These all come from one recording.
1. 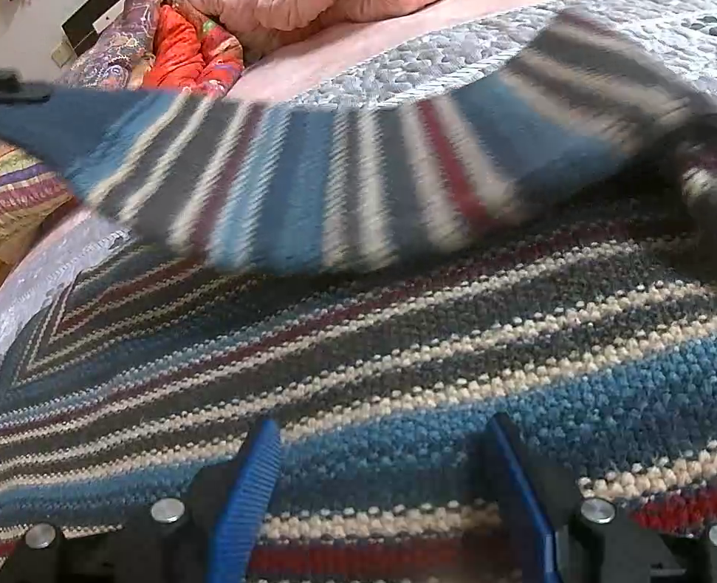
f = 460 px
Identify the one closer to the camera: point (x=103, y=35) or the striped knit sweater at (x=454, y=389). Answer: The striped knit sweater at (x=454, y=389) sits closer.
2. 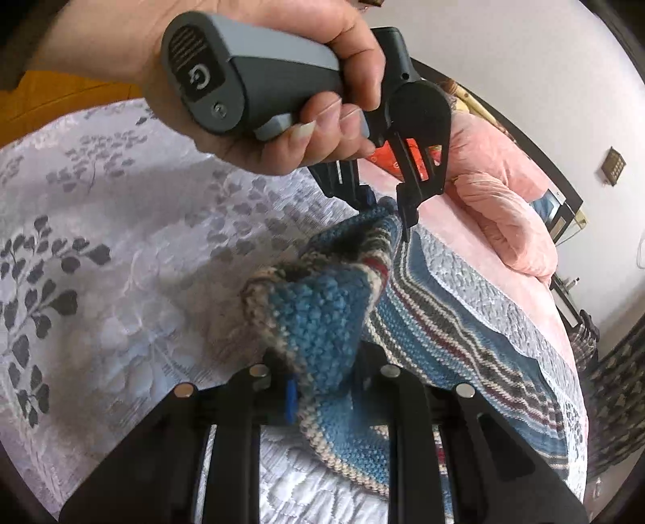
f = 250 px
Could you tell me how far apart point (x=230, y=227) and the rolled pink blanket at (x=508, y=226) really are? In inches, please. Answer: Roughly 29.7 inches in a straight line.
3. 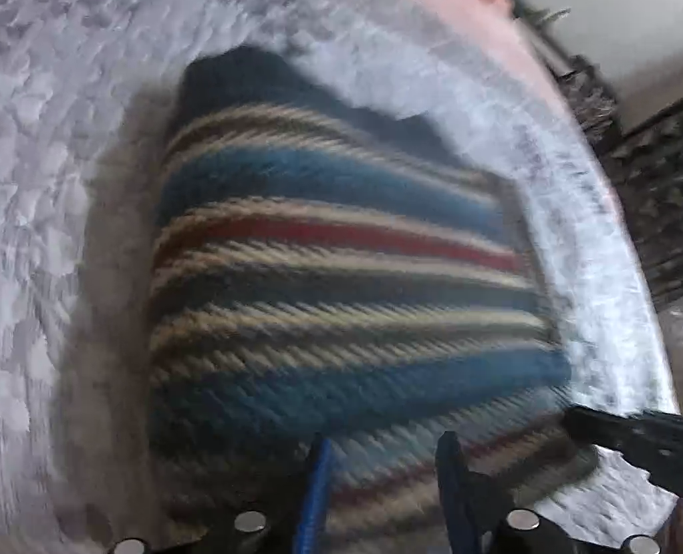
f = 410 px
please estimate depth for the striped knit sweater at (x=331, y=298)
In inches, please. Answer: That's 6.7 inches.
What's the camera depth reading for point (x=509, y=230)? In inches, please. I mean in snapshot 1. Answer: Approximately 6.5 inches.
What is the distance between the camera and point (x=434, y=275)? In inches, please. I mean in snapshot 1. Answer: Point (x=434, y=275) sits about 6.6 inches away.
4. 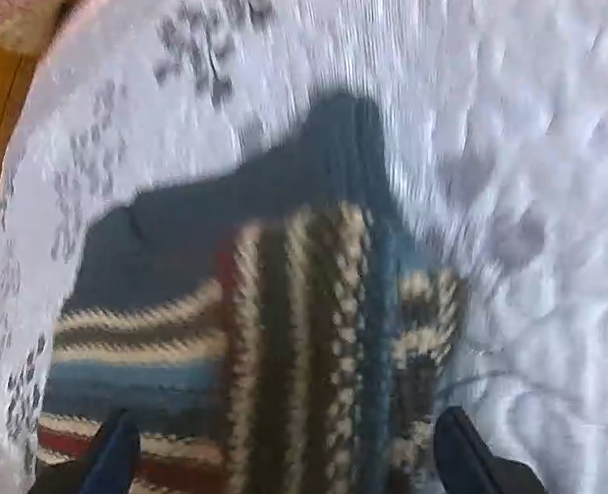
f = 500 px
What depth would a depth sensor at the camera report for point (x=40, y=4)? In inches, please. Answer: It's about 27.9 inches away.
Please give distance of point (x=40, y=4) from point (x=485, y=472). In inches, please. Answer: Around 36.5 inches.
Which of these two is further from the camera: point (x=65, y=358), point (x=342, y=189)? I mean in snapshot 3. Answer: Looks like point (x=342, y=189).
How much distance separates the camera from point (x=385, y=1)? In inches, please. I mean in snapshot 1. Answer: The camera is 23.7 inches from point (x=385, y=1).
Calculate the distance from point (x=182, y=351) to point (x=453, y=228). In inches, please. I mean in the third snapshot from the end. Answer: They're about 26.5 inches apart.
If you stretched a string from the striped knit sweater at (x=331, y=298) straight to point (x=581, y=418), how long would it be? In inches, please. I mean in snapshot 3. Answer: I get 7.4 inches.
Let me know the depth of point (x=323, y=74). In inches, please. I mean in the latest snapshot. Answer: Around 10.1 inches.
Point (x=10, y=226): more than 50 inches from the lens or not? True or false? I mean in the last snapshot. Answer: false
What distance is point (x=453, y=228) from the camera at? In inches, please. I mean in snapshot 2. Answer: It's about 24.2 inches away.
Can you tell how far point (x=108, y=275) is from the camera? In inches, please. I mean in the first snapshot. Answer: 13.9 inches, roughly.
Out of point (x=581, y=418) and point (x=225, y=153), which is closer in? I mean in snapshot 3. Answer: Looks like point (x=225, y=153).
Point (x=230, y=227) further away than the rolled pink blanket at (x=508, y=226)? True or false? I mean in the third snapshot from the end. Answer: false
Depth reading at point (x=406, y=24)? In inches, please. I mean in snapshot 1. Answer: About 21.8 inches from the camera.
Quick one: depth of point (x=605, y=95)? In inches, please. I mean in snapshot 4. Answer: About 6.0 inches from the camera.
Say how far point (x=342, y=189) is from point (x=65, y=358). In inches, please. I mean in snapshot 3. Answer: ~5.9 inches
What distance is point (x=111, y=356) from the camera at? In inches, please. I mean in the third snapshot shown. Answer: It's 6.1 inches away.
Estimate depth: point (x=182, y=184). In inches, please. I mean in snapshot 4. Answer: Around 12.5 inches.
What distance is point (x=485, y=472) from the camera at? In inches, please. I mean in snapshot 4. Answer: I'd say 3.4 inches.
